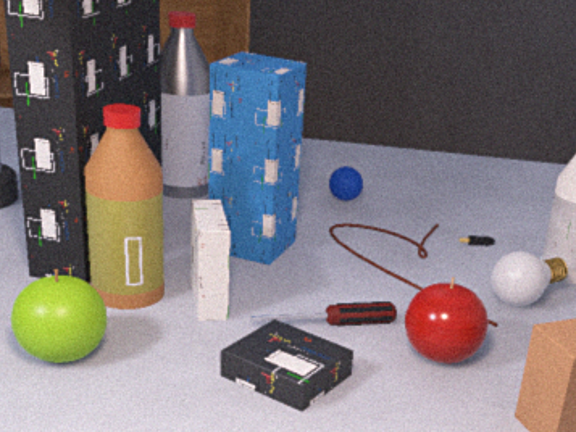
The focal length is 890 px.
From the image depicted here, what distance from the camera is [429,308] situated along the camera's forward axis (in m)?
0.735

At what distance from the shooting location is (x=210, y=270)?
79.4 cm

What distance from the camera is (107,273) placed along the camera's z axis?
2.672 feet

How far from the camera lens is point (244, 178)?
90.7 centimetres

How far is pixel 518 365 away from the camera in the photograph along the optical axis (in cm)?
76.6

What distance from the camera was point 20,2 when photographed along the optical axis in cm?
78.0

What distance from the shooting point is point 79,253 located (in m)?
0.852

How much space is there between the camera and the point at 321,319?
82.6 cm

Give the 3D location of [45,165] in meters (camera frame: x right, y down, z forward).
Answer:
(-0.211, -0.042, 0.828)

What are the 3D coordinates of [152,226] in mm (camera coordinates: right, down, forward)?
(-118, 11, 809)

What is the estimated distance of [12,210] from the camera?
102.5 centimetres
